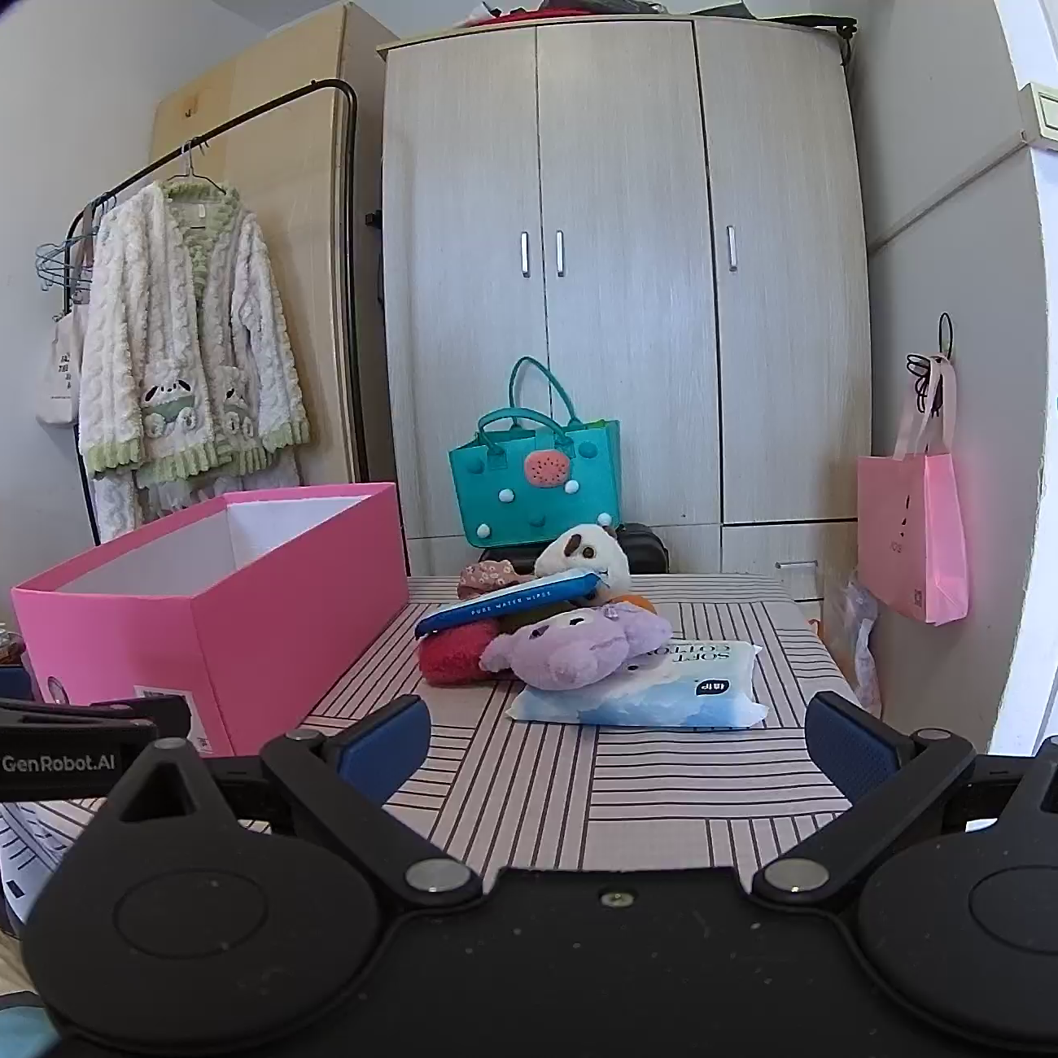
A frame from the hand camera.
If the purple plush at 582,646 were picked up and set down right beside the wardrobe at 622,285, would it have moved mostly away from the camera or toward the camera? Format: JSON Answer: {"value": "away from the camera"}
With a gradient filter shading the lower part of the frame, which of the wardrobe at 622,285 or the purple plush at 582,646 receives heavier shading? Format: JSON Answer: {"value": "the purple plush"}
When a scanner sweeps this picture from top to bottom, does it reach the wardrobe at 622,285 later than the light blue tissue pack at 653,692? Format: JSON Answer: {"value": "no"}
